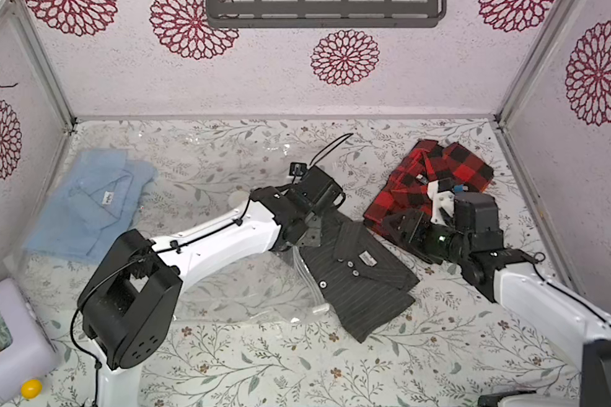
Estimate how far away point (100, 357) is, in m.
0.529
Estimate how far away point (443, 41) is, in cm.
110.9
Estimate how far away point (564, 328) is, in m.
0.511
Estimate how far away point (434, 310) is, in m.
0.907
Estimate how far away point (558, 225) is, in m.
1.082
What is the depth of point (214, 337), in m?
0.872
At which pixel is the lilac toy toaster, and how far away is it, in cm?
(7, 349), 76.3 cm
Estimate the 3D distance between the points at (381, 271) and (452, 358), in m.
0.197
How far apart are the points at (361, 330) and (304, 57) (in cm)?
64.8
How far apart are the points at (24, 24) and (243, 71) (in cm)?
50.7
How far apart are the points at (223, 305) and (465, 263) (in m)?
0.465
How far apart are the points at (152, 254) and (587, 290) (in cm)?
94.8
